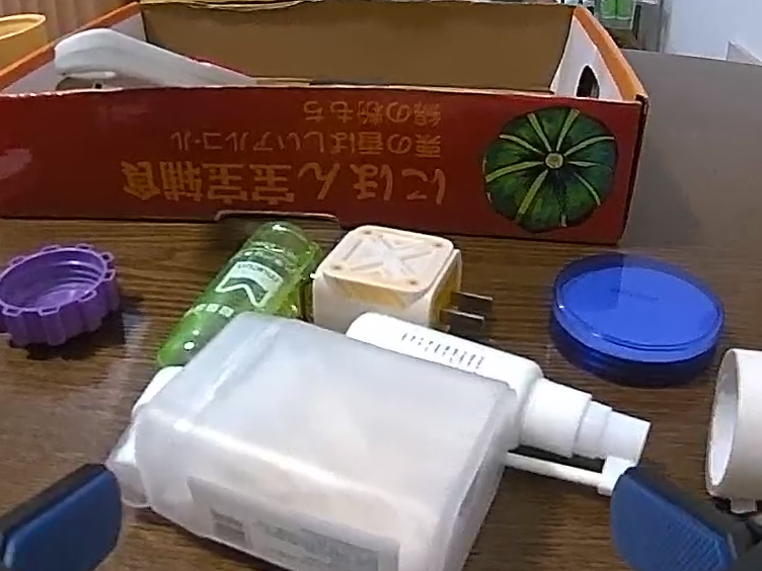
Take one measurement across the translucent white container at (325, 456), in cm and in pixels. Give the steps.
Real span ≈ 6.2 cm
Edges: (276, 565), (355, 342)
Span in the image = √((355 − 276)² + (565 − 342)²) = 237 px
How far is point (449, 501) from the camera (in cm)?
16.4
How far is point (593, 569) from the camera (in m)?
0.19
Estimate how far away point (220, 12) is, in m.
0.52
